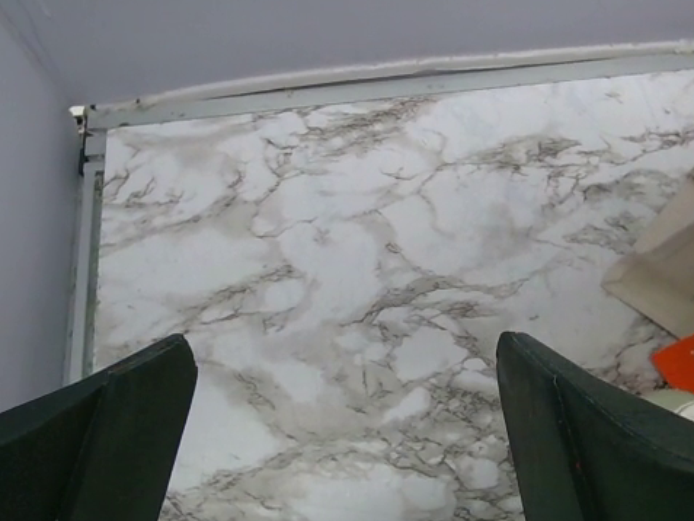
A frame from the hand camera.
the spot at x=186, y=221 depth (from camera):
506 mm
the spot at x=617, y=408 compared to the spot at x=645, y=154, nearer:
the spot at x=617, y=408
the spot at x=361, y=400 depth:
437 mm
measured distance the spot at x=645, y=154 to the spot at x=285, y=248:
337 mm
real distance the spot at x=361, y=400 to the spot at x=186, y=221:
218 mm
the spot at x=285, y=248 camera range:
491 mm
